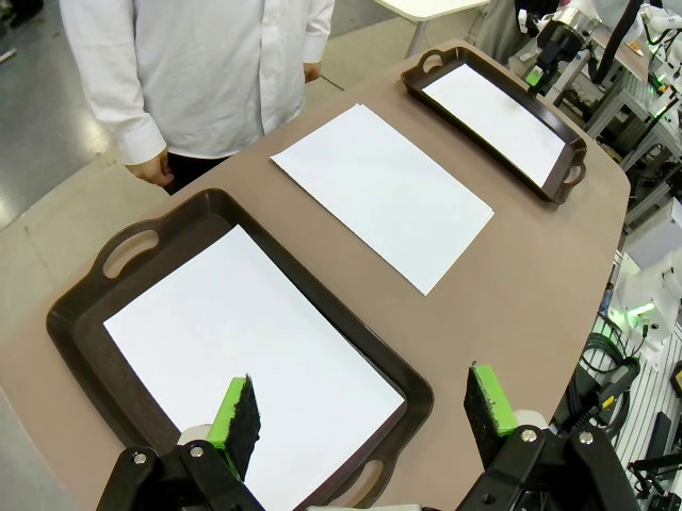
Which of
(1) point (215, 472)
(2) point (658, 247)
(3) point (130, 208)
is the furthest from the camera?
(2) point (658, 247)

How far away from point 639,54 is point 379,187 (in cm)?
240.8

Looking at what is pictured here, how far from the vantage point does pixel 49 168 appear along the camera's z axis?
1385 mm

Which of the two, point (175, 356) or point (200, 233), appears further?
point (200, 233)

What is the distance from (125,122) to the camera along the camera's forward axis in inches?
19.47

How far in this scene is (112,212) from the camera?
136.4 cm

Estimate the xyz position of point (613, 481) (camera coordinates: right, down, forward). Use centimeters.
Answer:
(6.6, 5.3, 6.4)

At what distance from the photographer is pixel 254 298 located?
0.45 m

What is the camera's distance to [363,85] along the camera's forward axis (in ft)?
2.22

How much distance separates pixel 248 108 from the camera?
0.63m

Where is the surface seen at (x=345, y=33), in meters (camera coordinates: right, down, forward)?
(0.044, -1.518, 2.296)

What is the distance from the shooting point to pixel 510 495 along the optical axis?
0.07 m

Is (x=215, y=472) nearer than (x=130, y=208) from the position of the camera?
Yes

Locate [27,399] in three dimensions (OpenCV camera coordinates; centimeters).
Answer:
(-37.0, 16.8, 32.6)

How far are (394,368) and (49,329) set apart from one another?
0.41 m

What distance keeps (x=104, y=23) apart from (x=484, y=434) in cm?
56.6

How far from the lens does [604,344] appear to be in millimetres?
696

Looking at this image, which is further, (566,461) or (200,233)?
(200,233)

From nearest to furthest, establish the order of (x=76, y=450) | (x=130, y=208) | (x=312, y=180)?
(x=76, y=450) → (x=312, y=180) → (x=130, y=208)

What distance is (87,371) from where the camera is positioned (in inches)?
14.04

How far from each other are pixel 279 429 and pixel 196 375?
4.24 inches

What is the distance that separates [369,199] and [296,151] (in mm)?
133

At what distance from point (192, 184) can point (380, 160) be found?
11.41 inches
